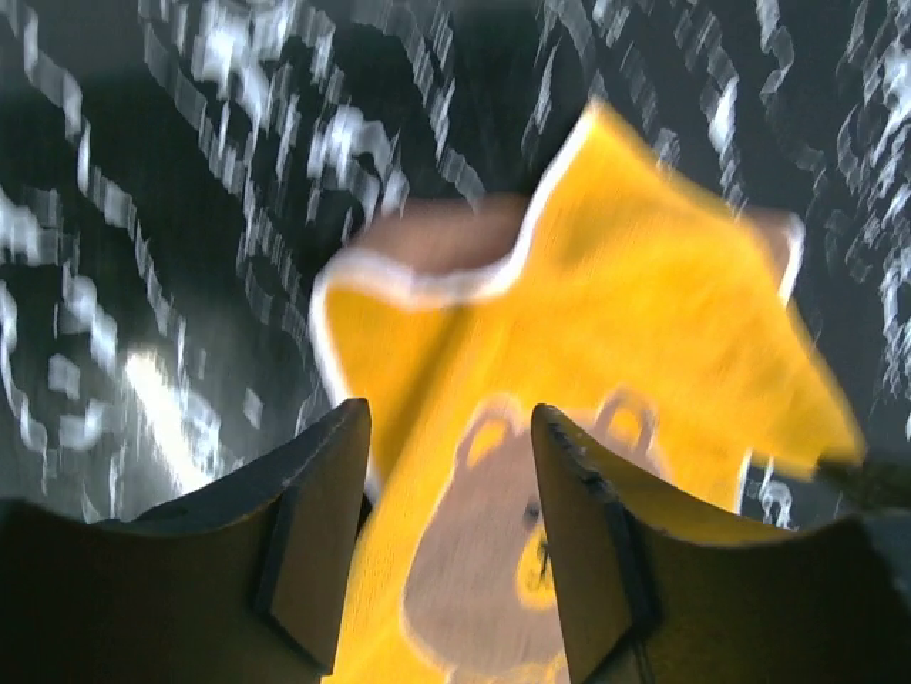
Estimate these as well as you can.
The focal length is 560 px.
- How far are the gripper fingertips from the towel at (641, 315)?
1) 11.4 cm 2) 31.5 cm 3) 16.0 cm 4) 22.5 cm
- 3) 16.0 cm
